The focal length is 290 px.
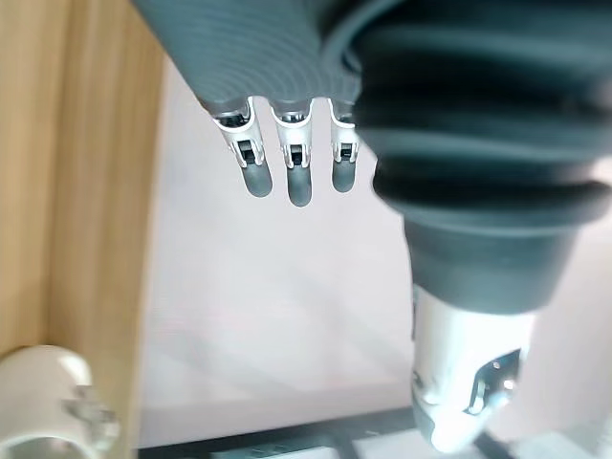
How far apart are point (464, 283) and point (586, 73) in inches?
1.64

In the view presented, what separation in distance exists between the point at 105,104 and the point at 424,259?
0.229 m

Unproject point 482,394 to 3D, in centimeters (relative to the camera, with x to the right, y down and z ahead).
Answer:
(4.5, 4.2, 7.8)

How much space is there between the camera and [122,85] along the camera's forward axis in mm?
195

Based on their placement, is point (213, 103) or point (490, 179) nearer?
point (490, 179)

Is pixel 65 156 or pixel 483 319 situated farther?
pixel 65 156

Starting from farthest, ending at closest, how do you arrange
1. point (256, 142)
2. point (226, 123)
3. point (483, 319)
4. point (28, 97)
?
point (28, 97) → point (256, 142) → point (226, 123) → point (483, 319)

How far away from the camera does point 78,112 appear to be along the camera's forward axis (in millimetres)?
188

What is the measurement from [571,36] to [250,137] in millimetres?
118

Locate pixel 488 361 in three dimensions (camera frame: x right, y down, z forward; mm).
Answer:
(43, 31, 72)

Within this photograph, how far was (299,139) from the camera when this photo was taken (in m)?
0.143

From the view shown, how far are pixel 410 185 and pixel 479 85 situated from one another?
0.020 m

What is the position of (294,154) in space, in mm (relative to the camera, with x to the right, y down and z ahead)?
(-11, -45, 155)

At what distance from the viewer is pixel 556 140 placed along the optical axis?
0.159 feet

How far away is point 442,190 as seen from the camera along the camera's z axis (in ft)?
0.189

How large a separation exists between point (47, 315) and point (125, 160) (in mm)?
121

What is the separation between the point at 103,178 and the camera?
0.200 metres

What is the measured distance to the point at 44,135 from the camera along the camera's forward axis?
7.16 inches

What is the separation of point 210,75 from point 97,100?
0.170 m

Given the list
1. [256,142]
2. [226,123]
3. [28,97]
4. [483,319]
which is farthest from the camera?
[28,97]

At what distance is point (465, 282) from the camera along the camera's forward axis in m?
0.064

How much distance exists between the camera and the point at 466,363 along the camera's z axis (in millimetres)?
73

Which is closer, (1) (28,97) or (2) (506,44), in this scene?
(2) (506,44)
